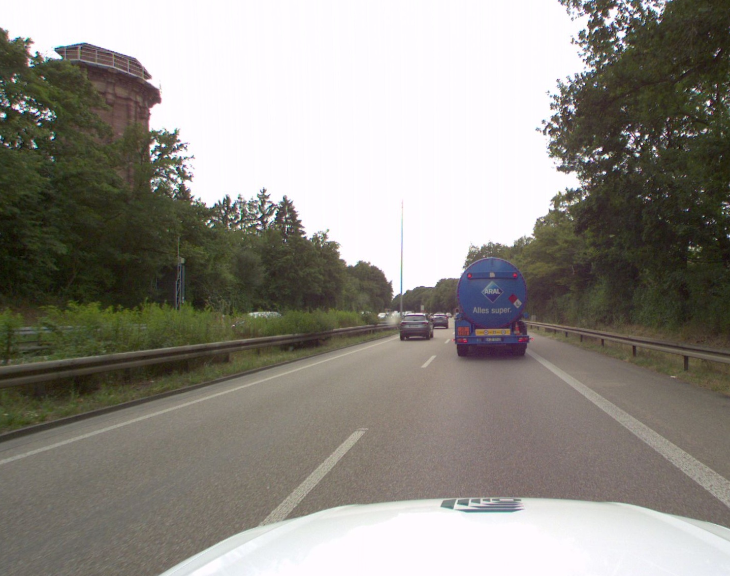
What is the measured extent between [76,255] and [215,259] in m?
11.0

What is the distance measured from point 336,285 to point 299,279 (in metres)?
13.0

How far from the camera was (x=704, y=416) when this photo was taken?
605 centimetres

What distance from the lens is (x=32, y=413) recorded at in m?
8.48

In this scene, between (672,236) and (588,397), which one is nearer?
(588,397)

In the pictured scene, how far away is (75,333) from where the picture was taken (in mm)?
11051

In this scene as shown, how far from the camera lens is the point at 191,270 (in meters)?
48.5

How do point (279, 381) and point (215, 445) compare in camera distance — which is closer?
point (215, 445)

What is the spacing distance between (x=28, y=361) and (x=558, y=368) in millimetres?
11026

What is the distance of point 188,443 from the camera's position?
21.4ft

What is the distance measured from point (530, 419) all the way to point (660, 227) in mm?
16357

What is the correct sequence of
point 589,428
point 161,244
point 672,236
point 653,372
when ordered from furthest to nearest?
point 161,244, point 672,236, point 653,372, point 589,428

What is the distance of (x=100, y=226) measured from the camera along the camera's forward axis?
118 ft

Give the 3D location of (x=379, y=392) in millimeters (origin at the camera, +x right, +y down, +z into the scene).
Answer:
(348, 2031, 9733)

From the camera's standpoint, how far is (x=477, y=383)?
1028cm

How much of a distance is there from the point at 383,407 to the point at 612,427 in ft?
12.0

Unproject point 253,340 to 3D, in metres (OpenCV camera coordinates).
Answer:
(-3.12, 1.59, 15.84)

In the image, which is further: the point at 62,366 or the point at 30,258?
the point at 30,258

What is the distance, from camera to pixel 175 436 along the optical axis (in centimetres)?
693

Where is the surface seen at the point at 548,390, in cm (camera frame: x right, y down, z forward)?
(352, 194, 885)

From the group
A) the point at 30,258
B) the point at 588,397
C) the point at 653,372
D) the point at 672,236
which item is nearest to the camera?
the point at 588,397

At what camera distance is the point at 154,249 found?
3972 centimetres

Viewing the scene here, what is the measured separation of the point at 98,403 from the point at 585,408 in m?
8.07
